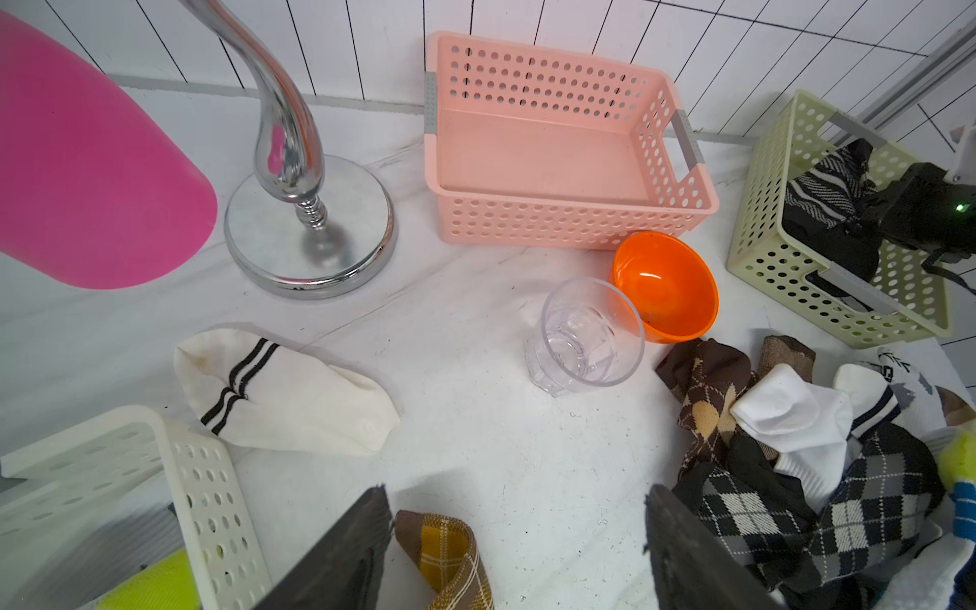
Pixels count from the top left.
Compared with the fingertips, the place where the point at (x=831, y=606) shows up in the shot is lower.
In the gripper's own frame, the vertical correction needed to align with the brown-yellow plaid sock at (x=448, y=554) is 15.6 cm down.
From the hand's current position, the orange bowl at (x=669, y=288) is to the right.
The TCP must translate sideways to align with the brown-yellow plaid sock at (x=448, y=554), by 3.8 cm left.
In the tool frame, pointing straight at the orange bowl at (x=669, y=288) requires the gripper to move down.
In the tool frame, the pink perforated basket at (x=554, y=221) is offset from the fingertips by 4.9 cm right, 0.6 cm up and 27.2 cm forward.
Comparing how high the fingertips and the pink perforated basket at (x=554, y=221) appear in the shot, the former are lower.
